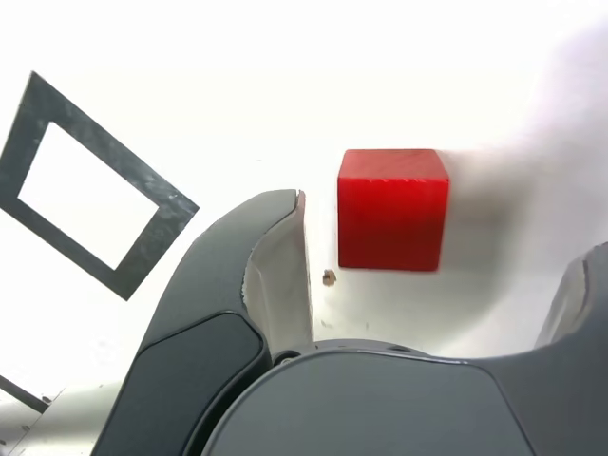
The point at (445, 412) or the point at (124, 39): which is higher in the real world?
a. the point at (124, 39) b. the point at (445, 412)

b.

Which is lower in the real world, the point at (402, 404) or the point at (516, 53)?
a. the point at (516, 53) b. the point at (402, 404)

a.

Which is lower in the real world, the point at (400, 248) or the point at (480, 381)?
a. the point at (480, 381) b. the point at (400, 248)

b.

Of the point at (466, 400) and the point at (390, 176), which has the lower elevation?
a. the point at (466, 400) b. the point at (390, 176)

b.

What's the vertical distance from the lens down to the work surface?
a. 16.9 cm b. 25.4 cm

a.

